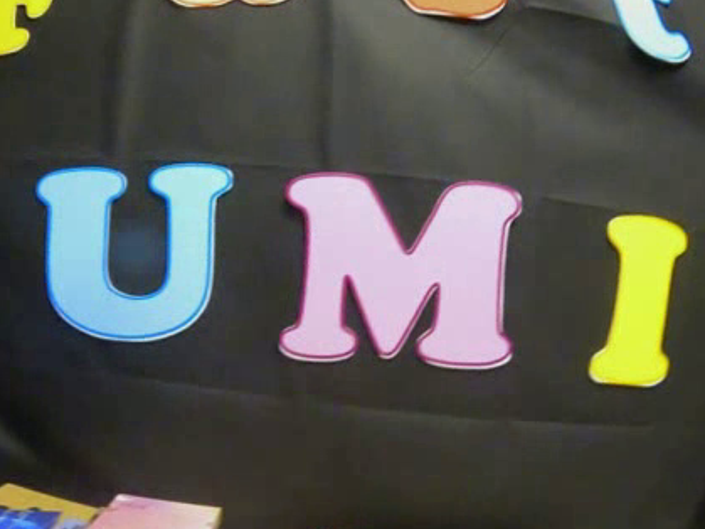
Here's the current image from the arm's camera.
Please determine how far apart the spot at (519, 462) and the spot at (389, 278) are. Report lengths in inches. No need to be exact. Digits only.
15
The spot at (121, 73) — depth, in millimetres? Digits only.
860
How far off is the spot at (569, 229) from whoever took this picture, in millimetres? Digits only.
817
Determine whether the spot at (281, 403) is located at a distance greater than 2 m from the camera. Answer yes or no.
No
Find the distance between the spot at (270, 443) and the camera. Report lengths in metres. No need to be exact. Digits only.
0.82
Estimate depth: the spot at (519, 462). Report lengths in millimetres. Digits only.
807
